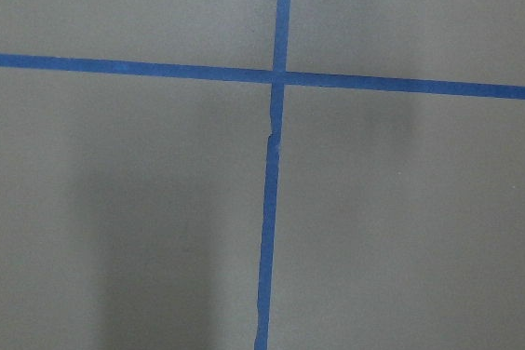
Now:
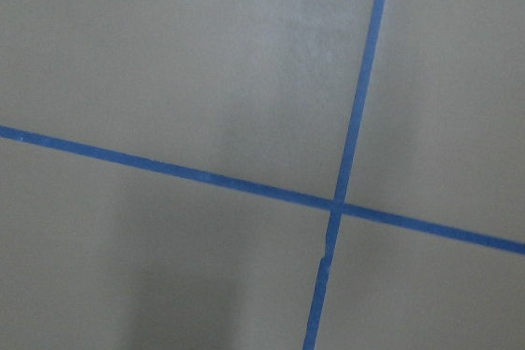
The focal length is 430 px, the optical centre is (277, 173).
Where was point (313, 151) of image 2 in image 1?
[241, 17]
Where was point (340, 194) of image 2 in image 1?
[279, 63]
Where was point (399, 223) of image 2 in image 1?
[350, 84]
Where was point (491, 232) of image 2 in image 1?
[454, 77]
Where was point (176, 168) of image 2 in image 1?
[89, 63]
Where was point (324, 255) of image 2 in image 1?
[271, 132]
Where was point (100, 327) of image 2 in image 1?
[43, 247]
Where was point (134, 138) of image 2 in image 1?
[35, 36]
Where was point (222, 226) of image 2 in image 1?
[154, 119]
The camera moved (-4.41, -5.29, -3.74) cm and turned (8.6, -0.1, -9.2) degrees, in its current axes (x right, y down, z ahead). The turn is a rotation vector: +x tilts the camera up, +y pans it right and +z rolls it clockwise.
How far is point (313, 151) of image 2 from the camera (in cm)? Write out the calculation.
In image 1: (241, 17)
Lens distortion: small
With the camera's turn undone = (241, 17) rotated by (-8.6, 0.1, 9.2) degrees = (263, 83)
Disparity in y = 83 - 151 = -68 px
Pixels from centre = 83 - 173 = -90 px
Depth = (focal length × move down - pixels from centre × move ahead) / disparity = (430 × (-5.29) - (-90) × (-3.74)) / (-68) = (-2274.7 - 336.6) / (-68) = -2611.3 / (-68) = 38.4 cm
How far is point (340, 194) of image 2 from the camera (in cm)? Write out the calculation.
In image 1: (279, 63)
Lens distortion: small
With the camera's turn undone = (279, 63) rotated by (-8.6, 0.1, 9.2) degrees = (292, 131)
Disparity in y = 131 - 194 = -63 px
Pixels from centre = 131 - 173 = -42 px
Depth = (focal length × move down - pixels from centre × move ahead) / disparity = (430 × (-5.29) - (-42) × (-3.74)) / (-63) = (-2274.7 - 157.08) / (-63) = -2431.78 / (-63) = 38.6 cm
